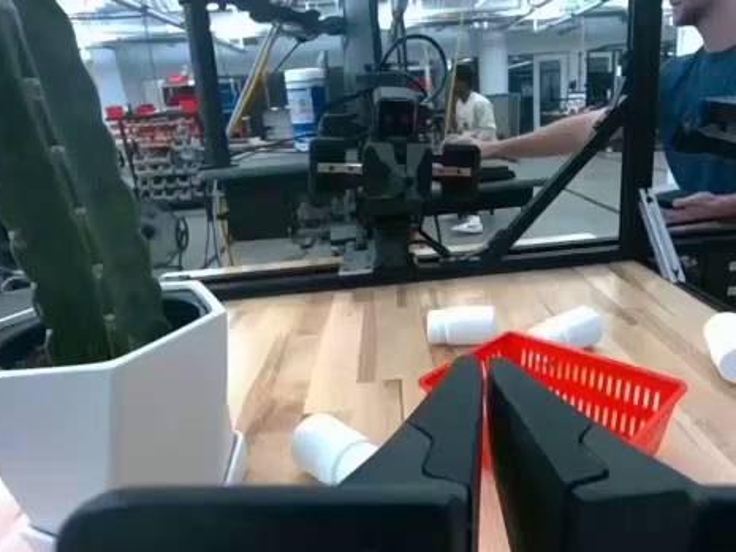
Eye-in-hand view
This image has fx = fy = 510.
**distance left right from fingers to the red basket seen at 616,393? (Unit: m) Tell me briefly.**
Best guess: 0.120 metres right.

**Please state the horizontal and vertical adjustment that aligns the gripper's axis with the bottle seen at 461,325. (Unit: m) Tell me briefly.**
Move the gripper 0.013 metres right and 0.153 metres down.

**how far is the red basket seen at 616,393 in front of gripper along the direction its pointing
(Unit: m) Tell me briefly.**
About 0.229 metres, forward only.

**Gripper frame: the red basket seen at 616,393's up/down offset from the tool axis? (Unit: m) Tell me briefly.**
Shift 0.143 metres down to line up.

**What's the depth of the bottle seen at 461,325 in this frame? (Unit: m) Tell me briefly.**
Looks like 0.515 metres.

